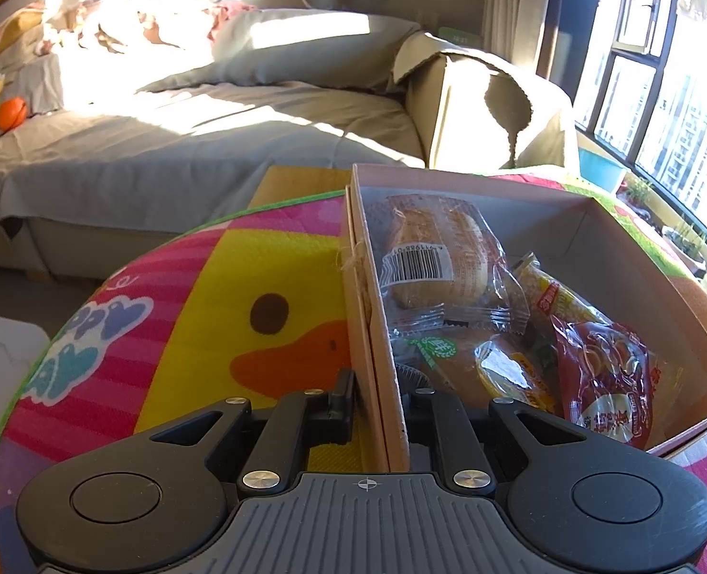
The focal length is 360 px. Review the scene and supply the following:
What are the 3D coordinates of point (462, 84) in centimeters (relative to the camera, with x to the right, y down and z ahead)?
(18.5, -35.2, 52.7)

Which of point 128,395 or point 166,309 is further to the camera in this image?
point 166,309

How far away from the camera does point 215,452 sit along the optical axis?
0.217 feet

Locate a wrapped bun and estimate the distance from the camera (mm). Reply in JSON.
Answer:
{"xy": [437, 255], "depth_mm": 161}

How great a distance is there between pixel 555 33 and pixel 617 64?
267.1cm

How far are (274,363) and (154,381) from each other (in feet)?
0.21

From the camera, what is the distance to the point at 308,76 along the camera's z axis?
1.02 m

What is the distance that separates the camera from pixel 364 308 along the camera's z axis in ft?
0.43

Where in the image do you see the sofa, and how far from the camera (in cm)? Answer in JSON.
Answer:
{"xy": [173, 132], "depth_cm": 66.0}

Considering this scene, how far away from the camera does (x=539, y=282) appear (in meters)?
0.17

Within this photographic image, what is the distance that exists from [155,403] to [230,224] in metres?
0.16

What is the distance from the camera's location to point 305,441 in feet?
0.26

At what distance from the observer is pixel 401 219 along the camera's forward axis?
0.18 m

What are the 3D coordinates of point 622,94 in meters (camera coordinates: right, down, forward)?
(2.355, -1.721, 2.136)

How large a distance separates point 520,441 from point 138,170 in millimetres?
780

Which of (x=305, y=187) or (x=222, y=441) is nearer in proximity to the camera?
(x=222, y=441)

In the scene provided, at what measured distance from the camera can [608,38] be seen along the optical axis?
202.2cm

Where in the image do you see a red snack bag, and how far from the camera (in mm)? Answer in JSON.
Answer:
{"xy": [604, 376], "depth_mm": 129}

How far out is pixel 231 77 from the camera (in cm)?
101.7

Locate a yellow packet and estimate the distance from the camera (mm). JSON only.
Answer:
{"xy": [556, 294], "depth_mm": 166}

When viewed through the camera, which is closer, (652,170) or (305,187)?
(305,187)

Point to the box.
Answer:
(686,312)
